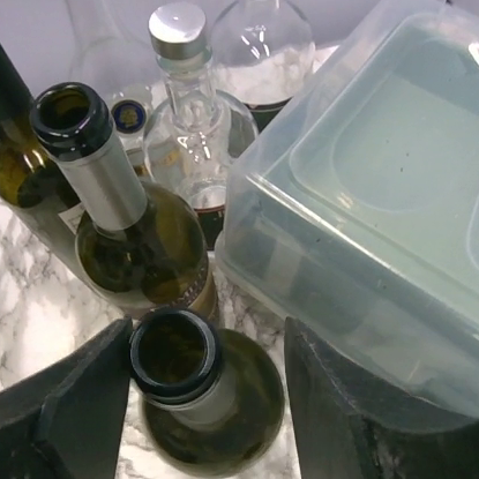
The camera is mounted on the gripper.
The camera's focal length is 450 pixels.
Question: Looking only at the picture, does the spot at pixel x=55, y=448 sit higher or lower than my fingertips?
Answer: lower

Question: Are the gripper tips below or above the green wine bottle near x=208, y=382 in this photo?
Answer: above

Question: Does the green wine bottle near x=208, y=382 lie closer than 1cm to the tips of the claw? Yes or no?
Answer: no

